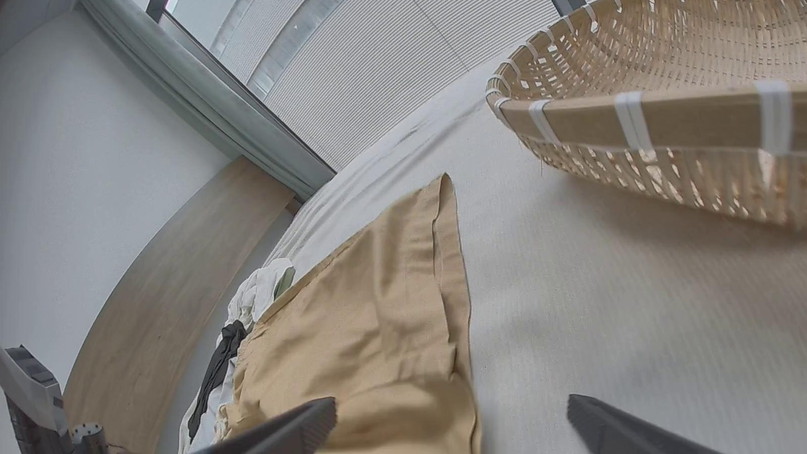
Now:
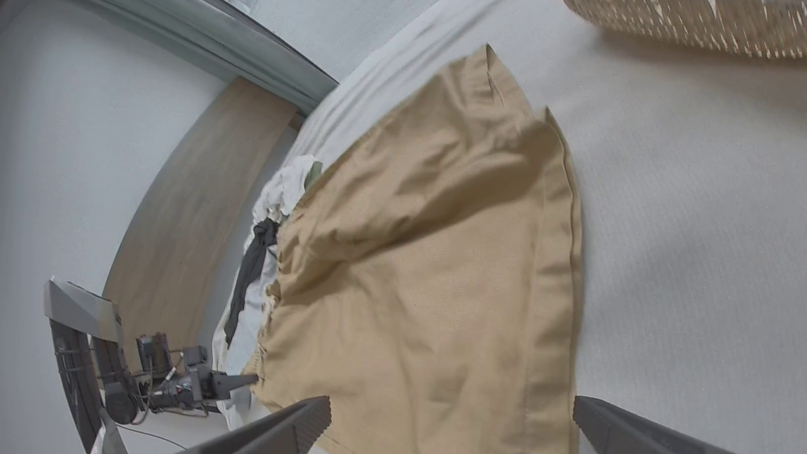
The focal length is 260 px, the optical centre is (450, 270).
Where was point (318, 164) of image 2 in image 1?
[291, 271]
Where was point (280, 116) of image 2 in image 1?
[277, 200]
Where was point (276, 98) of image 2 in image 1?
[275, 182]
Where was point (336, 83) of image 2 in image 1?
[332, 174]
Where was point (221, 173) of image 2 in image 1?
[211, 252]
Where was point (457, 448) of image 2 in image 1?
out of view
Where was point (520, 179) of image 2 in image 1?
[428, 425]
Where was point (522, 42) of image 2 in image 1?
[481, 175]
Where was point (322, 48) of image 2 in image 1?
[321, 138]
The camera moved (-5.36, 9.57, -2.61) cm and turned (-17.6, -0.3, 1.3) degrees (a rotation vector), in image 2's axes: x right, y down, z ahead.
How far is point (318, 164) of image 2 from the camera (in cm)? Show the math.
Same point in image 1: (291, 271)
Lens distortion: too large to triangulate
Depth: about 54.3 cm
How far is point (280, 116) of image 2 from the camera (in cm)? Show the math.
Same point in image 1: (277, 200)
Lens distortion: too large to triangulate
Depth: about 106.5 cm
